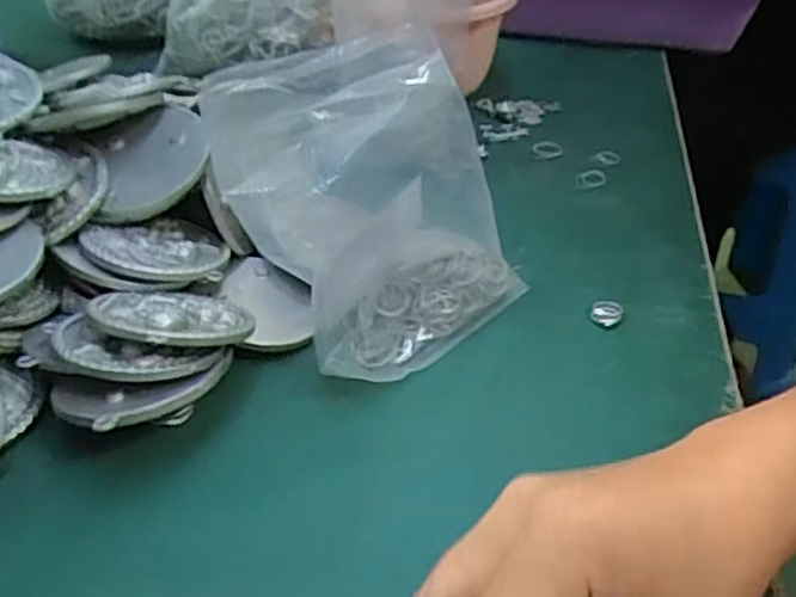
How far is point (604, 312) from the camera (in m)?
0.43
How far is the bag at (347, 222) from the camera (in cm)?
38.2
